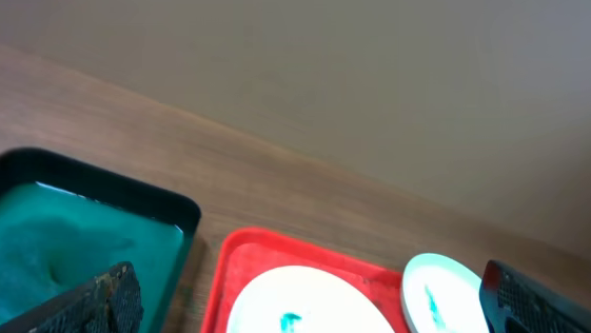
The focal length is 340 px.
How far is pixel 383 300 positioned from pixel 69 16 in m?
0.606

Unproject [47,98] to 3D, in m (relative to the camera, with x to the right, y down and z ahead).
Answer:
(-0.338, -0.093, 0.479)

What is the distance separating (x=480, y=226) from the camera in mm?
743

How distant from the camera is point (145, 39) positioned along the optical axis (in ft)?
1.781

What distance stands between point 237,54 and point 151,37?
13.5 cm

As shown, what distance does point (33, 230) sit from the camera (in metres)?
0.312

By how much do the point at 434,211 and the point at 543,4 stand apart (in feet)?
1.361

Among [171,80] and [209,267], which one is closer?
[209,267]

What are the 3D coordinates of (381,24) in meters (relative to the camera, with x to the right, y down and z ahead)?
(0.140, -0.229, 0.539)

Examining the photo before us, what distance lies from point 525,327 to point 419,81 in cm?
57.6

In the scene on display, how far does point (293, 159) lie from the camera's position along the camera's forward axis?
24.66 inches

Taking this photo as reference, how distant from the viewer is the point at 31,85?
0.485 m

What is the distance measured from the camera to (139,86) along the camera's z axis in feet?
1.917

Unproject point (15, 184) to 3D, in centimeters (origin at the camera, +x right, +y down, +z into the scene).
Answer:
(-26.9, 1.8, 33.9)

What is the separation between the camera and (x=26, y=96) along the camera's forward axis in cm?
46.2

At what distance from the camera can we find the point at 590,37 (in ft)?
1.830

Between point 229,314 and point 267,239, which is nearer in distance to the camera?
point 229,314

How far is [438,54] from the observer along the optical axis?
56.7 cm

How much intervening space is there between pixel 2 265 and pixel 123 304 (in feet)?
0.877

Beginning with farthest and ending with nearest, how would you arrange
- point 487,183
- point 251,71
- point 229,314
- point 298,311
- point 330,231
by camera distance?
point 487,183 → point 251,71 → point 330,231 → point 298,311 → point 229,314

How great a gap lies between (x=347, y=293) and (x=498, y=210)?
568 millimetres

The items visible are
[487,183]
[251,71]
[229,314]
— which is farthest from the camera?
[487,183]

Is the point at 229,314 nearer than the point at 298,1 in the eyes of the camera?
Yes
